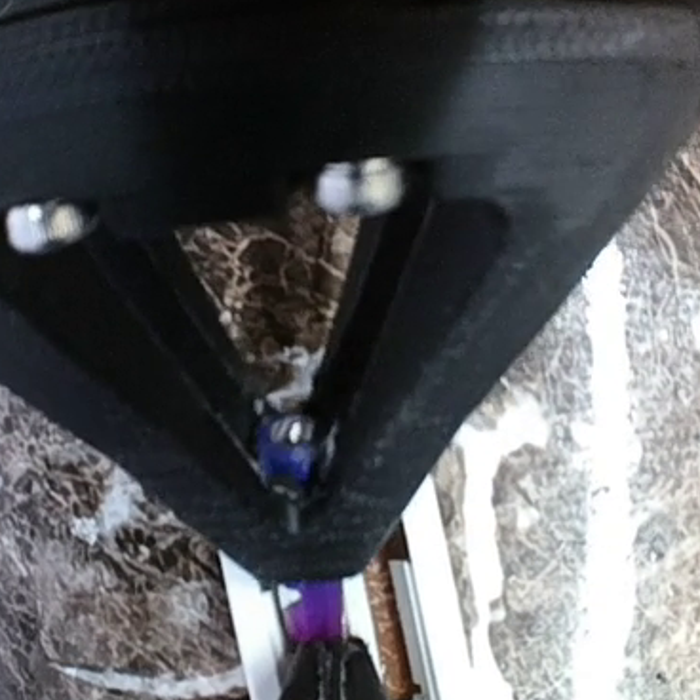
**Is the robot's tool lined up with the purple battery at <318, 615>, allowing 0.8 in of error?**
yep

